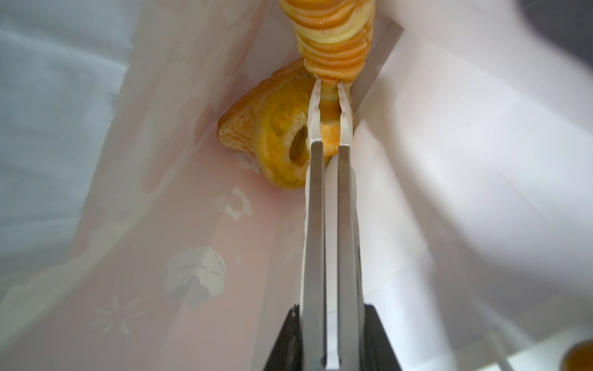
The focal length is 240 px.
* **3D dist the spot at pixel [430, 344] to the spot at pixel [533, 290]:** 2.5 inches
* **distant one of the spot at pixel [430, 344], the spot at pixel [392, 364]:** the spot at pixel [430, 344]
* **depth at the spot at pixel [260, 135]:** 8.9 inches
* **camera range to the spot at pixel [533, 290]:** 3.9 inches
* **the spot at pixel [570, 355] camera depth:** 3.0 inches
